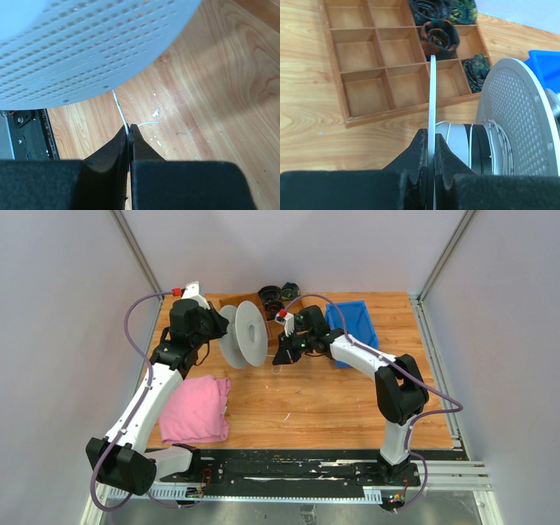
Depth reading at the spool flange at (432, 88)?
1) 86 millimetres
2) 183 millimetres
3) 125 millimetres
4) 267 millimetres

3)

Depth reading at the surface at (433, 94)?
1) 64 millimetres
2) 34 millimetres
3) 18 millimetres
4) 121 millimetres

4)

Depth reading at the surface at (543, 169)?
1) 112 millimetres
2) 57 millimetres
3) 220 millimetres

1)

